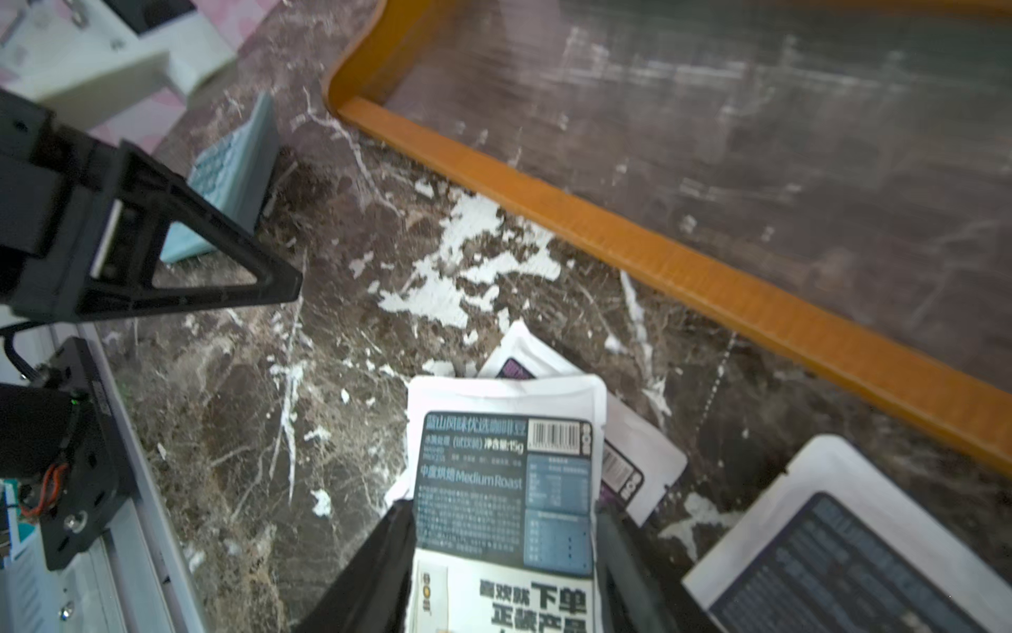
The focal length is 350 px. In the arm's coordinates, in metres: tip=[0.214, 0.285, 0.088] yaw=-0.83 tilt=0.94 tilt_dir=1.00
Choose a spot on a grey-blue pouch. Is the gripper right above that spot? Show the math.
Grey-blue pouch: at (503, 449)
Spot straight below the gripper: (548, 511)
Gap right in the picture: about -0.017 m
Gap up in the picture: about 0.023 m
Picture right, in the arm's axes = (cos(yaw), sin(yaw)) = (cos(-0.83), sin(-0.83)) = (0.675, -0.738)
Picture up, in the arm's axes = (-sin(yaw), cos(yaw)) = (0.738, 0.675)
Move = gap right * picture right + gap up * picture up = -0.017 * (0.675, -0.738) + 0.023 * (0.738, 0.675) = (0.005, 0.028) m
Target = tip + move = (0.214, 0.285) + (0.005, 0.028) = (0.219, 0.313) m
Distance to move = sqrt(0.005^2 + 0.028^2) = 0.028 m
Lined up (within 0.02 m)? 0.028 >= 0.02, so no
